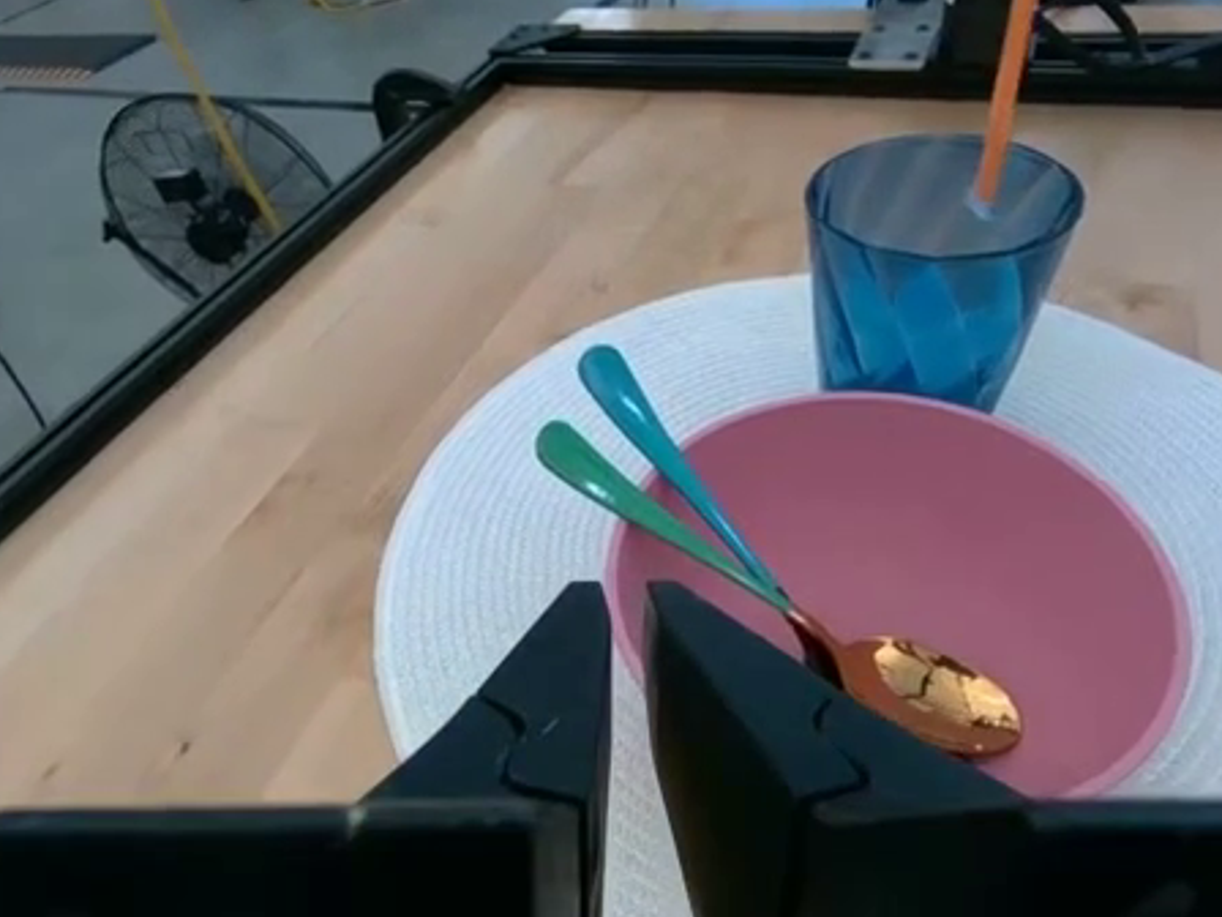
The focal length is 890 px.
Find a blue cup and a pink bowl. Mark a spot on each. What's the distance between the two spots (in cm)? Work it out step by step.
Blue cup: at (928, 268), depth ≈ 28.2 cm
Pink bowl: at (928, 528), depth ≈ 29.1 cm
Gap in the image plane ≈ 8.4 cm
Depth gap = 29.1 − 28.2 = 0.9 cm
Straight-line distance = √(gap in the image plane² + depth gap²) = √(8.4² + 0.9²) = 8.4 cm
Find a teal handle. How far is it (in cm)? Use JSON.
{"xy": [571, 459], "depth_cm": 26.6}
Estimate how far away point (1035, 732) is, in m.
0.250
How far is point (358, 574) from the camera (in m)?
0.369
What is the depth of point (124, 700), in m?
0.340
